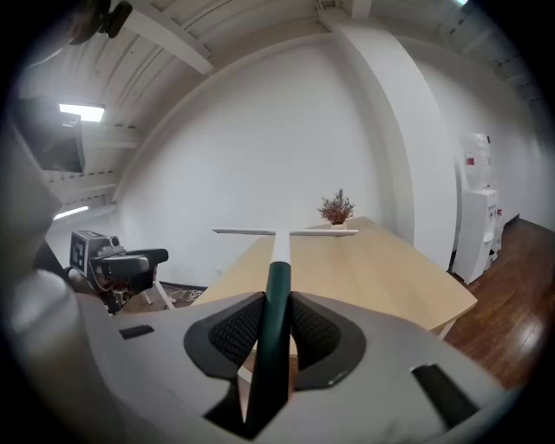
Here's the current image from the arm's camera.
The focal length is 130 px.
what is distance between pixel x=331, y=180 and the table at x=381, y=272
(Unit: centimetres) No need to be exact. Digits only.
91

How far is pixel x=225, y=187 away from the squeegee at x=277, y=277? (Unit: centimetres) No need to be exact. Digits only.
135

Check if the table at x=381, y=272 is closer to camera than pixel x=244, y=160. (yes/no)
Yes.

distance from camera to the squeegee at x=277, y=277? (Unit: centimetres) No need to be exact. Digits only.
12

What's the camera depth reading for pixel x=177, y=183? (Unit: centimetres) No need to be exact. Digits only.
139

